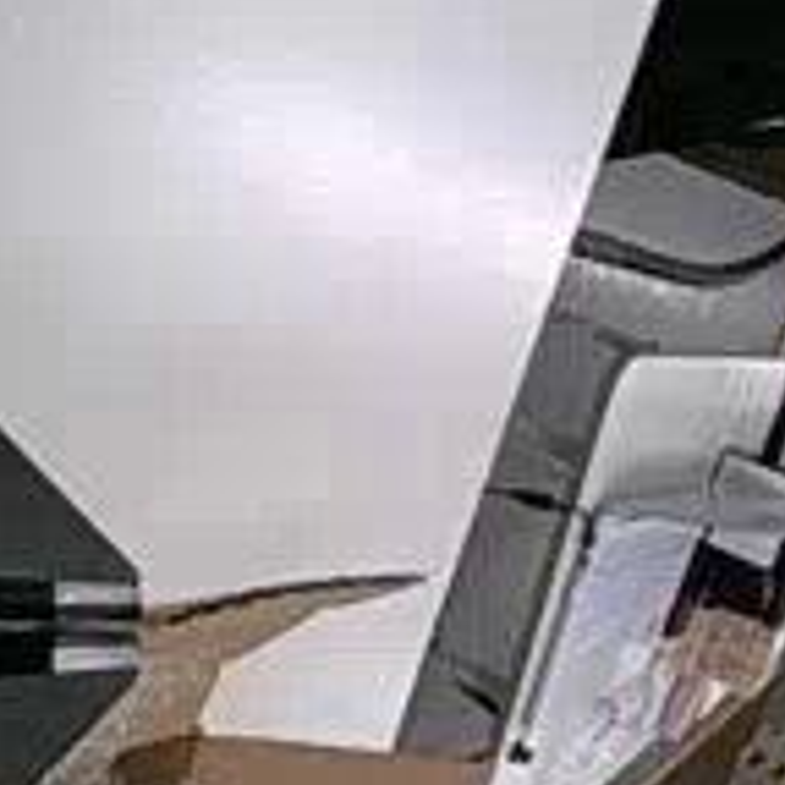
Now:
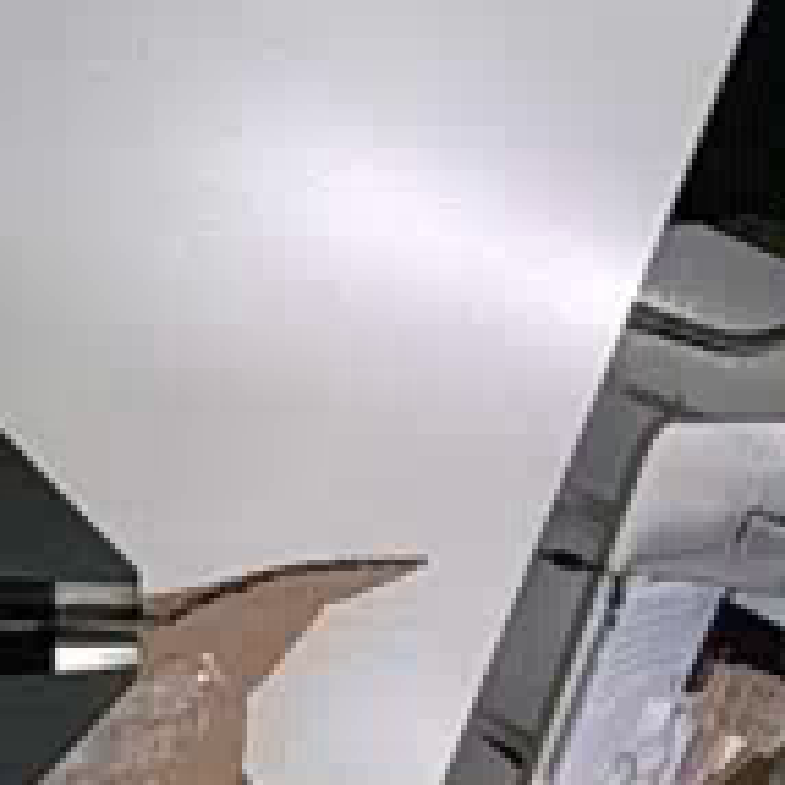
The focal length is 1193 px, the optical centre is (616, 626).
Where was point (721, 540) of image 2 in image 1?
[697, 480]
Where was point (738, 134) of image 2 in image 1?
[701, 54]
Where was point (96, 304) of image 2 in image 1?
out of view
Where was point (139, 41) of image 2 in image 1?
out of view
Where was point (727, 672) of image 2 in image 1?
[706, 616]
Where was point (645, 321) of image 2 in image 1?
[611, 253]
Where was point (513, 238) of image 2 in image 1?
[447, 129]
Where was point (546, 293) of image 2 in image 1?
[487, 193]
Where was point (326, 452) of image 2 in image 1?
[249, 356]
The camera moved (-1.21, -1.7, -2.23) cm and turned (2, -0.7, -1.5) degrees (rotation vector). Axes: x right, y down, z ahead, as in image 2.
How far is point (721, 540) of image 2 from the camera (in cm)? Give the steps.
Same point in image 1: (697, 480)
Lens distortion: small
With the camera's turn undone = (697, 480) rotated by (-2, 0.7, 1.5) degrees = (715, 524)
Parallax in y = 524 - 540 = -16 px
Pixels from centre = 524 - 626 = -102 px
Depth = (focal length * move down - pixels from centre * move ahead) / parallax = (1193 * (-1.7) - (-102) * (-2.23)) / (-16) = (-2028.1 - 227.46) / (-16) = -2255.56 / (-16) = 141.0 cm
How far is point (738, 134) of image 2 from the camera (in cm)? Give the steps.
Same point in image 1: (701, 54)
Lens distortion: small
With the camera's turn undone = (701, 54) rotated by (-2, 0.7, 1.5) degrees = (728, 106)
Parallax in y = 106 - 134 = -28 px
Pixels from centre = 106 - 626 = -520 px
Depth = (focal length * move down - pixels from centre * move ahead) / parallax = (1193 * (-1.7) - (-520) * (-2.23)) / (-28) = (-2028.1 - 1159.6) / (-28) = -3187.7 / (-28) = 113.8 cm
